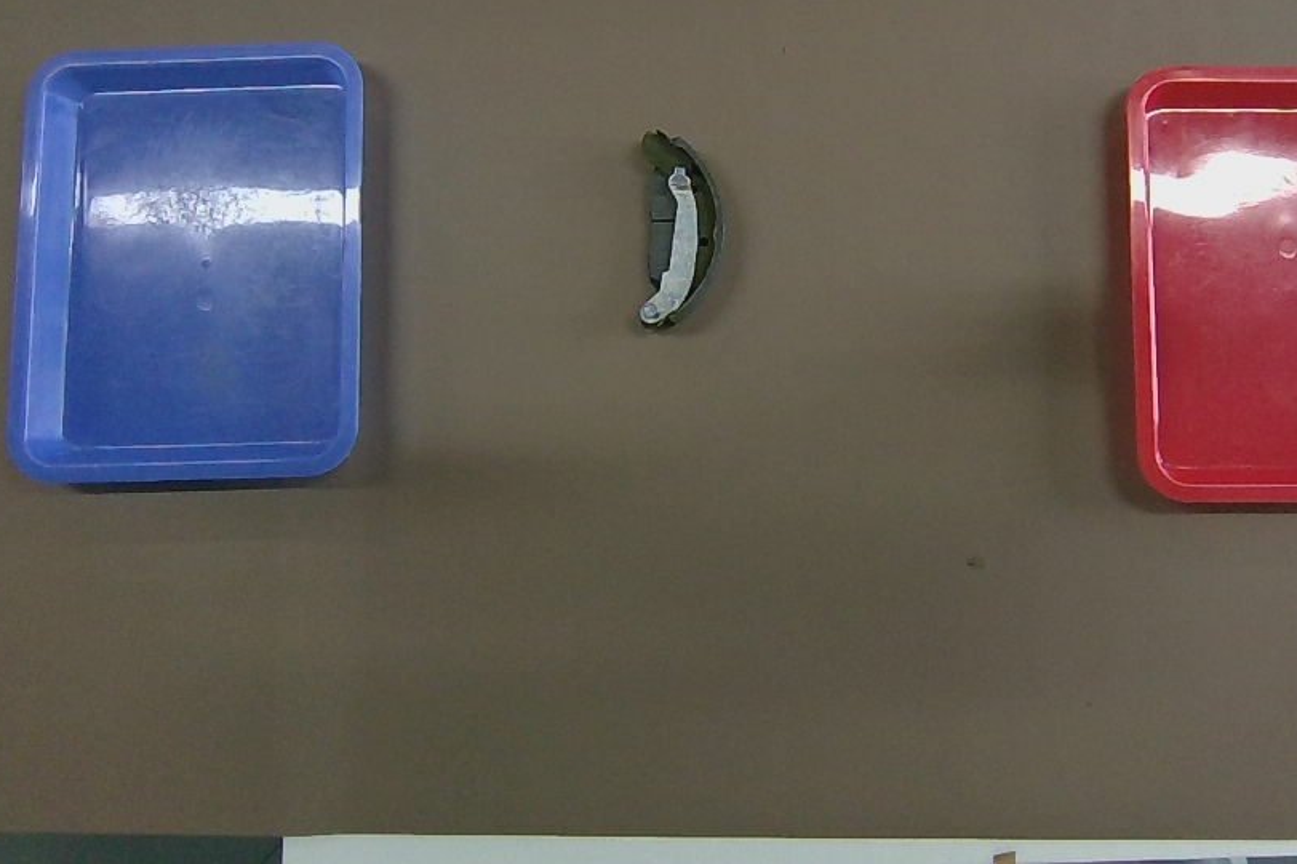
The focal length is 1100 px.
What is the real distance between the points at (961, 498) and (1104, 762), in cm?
21.8
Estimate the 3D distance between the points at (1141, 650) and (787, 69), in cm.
52.4
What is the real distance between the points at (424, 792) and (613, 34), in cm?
59.8
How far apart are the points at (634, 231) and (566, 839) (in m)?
0.458
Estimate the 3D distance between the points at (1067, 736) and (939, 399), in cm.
26.6
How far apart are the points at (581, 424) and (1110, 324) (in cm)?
41.7
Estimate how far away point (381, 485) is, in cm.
84.2
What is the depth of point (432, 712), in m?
0.820
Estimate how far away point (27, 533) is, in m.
0.837
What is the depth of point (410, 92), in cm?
88.1
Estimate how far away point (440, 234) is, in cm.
87.0
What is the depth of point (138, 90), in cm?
87.4
